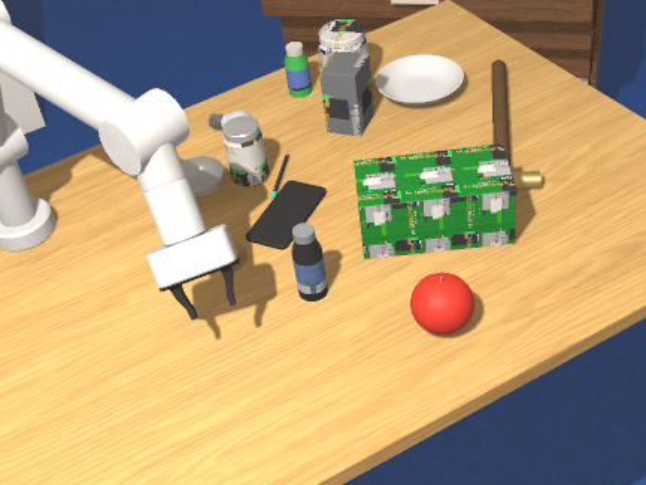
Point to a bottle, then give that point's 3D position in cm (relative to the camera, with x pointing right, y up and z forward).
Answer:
(309, 263), at (-1.8, -2.8, 131.2)

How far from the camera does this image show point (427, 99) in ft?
5.547

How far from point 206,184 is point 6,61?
1.485 feet

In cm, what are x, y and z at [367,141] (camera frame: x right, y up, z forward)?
(7.5, 17.0, 162.8)

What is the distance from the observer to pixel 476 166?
1385 millimetres

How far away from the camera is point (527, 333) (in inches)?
50.19

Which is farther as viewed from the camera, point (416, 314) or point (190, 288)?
point (190, 288)

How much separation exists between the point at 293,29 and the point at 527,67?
1.021 meters

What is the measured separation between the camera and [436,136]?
5.298 feet

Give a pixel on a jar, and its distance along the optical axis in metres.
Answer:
[245, 151], 1.517 metres

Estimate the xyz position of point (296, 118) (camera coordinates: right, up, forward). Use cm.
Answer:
(-4.7, 21.8, 170.1)

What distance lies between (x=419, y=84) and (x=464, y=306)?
1.981 ft

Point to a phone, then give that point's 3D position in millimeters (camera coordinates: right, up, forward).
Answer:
(285, 214), at (-58, 44, 1497)

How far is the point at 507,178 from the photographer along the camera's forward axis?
4.454 ft

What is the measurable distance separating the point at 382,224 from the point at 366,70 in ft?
1.142

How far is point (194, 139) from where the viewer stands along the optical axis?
5.545ft

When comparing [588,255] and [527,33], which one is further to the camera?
[527,33]

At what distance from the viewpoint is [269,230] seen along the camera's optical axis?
1.473 m

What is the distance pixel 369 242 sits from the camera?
4.564 feet

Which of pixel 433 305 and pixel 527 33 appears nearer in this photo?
pixel 433 305

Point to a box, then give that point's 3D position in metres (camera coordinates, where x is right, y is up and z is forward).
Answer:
(348, 93), at (0.041, 0.244, 1.586)
